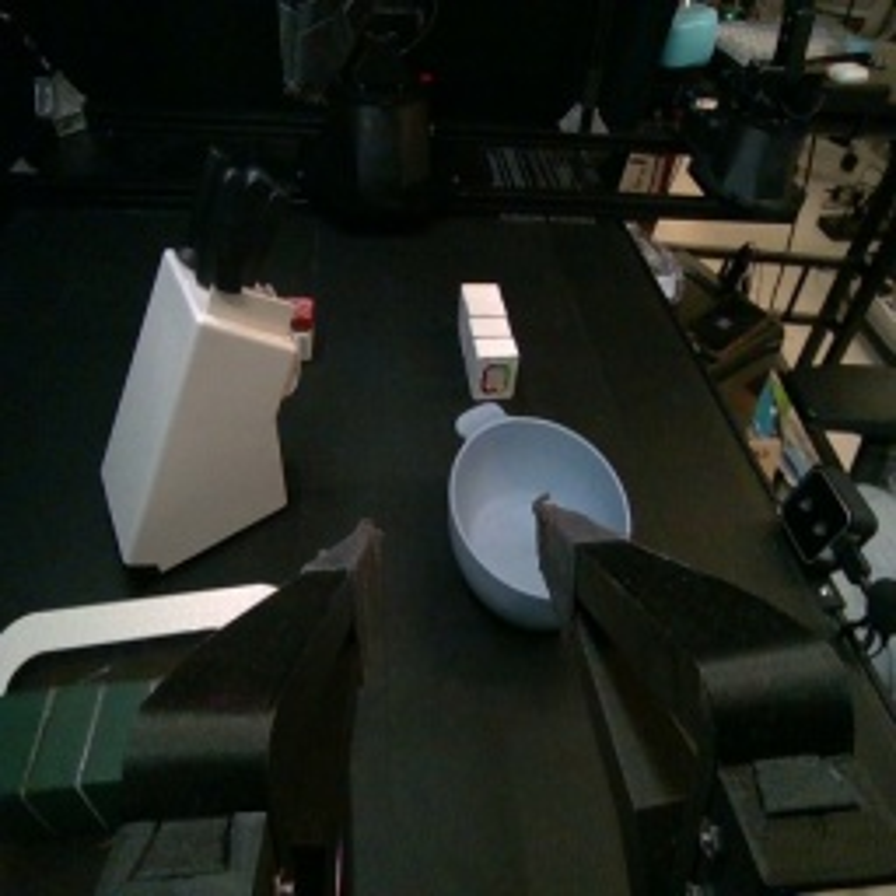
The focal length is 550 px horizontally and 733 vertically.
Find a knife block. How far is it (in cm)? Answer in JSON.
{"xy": [190, 463], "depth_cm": 33.4}
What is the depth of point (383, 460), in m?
0.437
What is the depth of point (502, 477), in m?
0.401
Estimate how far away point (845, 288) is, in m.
1.247
